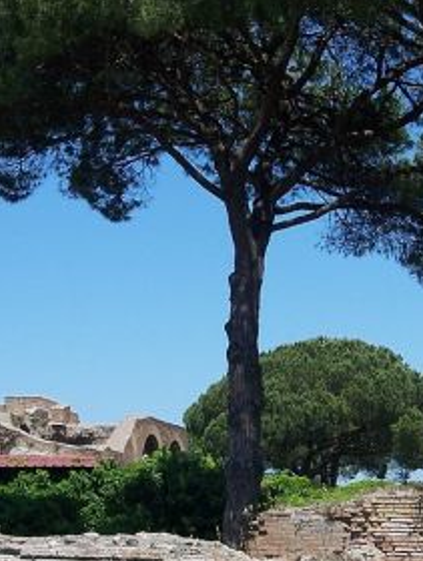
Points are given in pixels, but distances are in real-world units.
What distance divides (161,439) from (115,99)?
1855 cm

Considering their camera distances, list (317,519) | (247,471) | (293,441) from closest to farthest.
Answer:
(317,519)
(247,471)
(293,441)

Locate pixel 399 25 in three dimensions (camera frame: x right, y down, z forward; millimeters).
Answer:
(1977, -2683, 14407)

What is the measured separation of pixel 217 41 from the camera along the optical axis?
623 inches

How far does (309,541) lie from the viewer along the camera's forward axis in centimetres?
1230

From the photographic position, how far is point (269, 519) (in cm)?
1268

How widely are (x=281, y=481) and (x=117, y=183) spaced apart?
4312 mm

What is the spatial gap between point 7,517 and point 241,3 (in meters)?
7.13

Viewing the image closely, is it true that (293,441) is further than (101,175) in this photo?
Yes

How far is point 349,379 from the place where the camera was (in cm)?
3136

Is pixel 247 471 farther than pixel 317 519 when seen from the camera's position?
Yes

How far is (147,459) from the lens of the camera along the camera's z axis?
712 inches

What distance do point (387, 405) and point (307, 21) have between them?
16.7 m

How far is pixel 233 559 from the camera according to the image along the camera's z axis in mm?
6018

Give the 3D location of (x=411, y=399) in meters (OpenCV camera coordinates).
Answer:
(4.54, 2.70, 31.16)

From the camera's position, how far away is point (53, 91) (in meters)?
15.7

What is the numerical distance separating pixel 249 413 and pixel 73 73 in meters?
4.33

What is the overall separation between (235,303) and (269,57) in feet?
9.31

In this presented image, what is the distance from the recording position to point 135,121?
53.7 feet

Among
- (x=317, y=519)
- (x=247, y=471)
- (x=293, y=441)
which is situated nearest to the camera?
(x=317, y=519)

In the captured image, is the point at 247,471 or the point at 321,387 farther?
the point at 321,387

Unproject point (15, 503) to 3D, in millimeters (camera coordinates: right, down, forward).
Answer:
(-2391, 2725, 16987)

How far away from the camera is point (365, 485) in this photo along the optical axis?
596 inches
